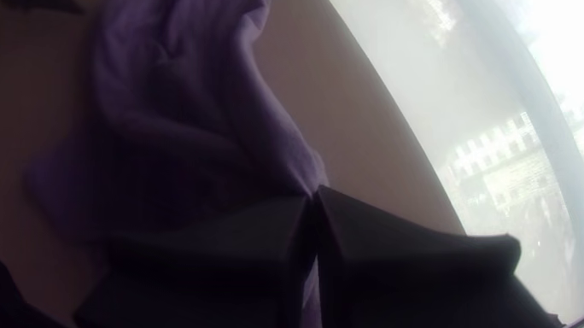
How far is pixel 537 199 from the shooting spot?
1.364 ft

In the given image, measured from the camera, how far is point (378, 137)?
0.393 m

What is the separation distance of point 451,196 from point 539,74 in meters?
0.269

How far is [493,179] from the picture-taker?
482mm

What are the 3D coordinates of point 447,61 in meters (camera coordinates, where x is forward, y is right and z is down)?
(0.482, 0.300, -0.191)

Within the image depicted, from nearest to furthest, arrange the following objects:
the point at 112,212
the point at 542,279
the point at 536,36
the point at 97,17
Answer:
the point at 112,212 → the point at 97,17 → the point at 536,36 → the point at 542,279

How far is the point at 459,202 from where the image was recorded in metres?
0.443

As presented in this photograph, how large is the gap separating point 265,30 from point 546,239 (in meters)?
0.649

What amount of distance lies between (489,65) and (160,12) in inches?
20.90

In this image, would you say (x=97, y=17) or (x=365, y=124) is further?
(x=365, y=124)

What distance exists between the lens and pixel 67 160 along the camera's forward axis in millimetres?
216

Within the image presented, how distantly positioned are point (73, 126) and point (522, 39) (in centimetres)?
64.7

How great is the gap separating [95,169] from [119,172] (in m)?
0.031

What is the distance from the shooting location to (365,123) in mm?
392

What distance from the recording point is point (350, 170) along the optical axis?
0.353m

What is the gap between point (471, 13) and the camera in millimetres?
409

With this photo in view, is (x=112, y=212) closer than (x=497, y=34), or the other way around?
(x=112, y=212)

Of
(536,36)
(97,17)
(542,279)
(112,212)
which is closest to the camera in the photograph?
(112,212)

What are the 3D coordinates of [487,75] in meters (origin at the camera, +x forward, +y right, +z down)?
(0.432, 0.358, -0.150)

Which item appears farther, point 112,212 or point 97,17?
point 97,17

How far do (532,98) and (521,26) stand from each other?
13.0cm

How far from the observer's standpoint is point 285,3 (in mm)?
410

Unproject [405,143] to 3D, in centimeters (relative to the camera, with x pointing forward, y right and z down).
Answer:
(41.5, 16.8, -2.7)
